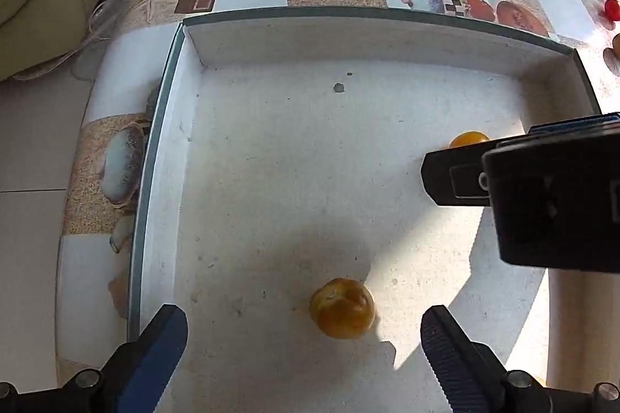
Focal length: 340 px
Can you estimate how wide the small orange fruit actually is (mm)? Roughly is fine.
22 mm
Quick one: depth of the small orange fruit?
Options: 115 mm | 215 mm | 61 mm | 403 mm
115 mm
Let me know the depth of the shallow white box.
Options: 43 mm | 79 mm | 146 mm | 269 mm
146 mm
